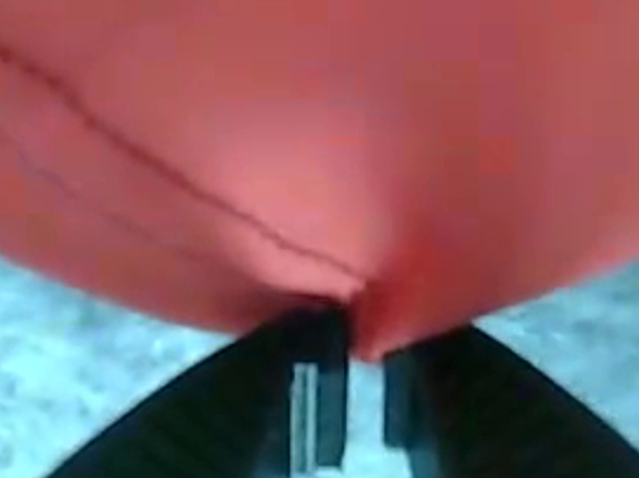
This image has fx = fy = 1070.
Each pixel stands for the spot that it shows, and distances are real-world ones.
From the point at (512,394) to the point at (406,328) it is 22 mm.
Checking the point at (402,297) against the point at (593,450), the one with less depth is the point at (593,450).
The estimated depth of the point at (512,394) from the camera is 109 mm.
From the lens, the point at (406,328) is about 128 mm away.
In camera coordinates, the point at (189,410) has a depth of 108 mm.
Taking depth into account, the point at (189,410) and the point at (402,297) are 31 mm apart.
